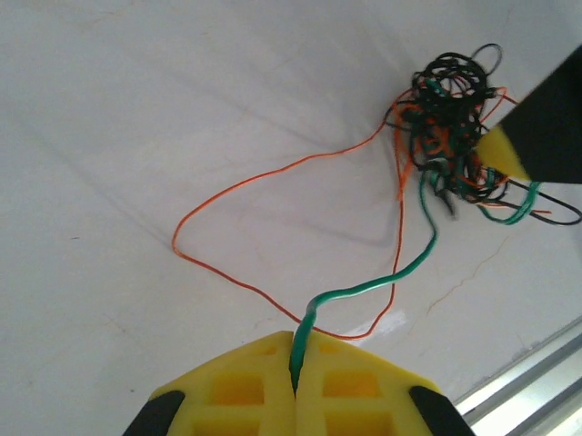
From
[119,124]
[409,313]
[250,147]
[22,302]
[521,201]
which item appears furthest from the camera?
[521,201]

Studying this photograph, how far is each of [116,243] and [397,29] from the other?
0.806 feet

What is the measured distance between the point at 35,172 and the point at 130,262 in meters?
0.065

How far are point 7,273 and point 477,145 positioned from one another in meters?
0.262

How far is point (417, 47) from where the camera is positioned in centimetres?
27.2

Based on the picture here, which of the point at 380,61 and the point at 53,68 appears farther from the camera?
the point at 380,61

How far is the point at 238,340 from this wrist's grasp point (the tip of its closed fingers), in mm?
118

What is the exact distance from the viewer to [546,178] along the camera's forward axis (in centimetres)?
18.0

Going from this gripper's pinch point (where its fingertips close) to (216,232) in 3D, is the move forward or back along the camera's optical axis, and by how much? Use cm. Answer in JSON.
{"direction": "forward", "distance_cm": 11.2}

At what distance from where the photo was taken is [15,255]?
0.565ft

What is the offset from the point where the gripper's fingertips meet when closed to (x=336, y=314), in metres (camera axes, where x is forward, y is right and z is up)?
(0.129, 0.026, -0.026)

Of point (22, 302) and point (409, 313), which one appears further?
point (409, 313)

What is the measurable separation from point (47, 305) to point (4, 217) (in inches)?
1.89

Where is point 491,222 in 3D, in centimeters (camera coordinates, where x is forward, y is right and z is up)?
(27.4, 15.4, -0.4)

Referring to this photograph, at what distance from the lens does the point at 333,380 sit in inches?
2.84

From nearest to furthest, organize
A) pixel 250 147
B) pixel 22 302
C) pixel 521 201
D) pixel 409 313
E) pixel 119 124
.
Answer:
pixel 22 302
pixel 119 124
pixel 250 147
pixel 409 313
pixel 521 201

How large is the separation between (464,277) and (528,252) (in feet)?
0.230

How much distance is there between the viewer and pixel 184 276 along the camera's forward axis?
196 mm

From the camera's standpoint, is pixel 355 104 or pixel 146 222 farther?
pixel 355 104

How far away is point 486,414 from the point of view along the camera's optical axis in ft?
0.821

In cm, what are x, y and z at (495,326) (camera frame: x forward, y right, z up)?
(26.3, 15.1, -8.1)

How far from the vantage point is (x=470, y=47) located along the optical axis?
290 mm

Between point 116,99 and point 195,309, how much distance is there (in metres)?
0.124

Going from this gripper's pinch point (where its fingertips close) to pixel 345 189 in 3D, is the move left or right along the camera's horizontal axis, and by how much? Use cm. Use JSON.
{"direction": "right", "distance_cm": 3.4}

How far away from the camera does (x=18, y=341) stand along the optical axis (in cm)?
16.8

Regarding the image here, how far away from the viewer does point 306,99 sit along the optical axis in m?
0.234

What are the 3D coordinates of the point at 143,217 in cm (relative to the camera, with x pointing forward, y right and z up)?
(19.3, -8.0, 0.0)
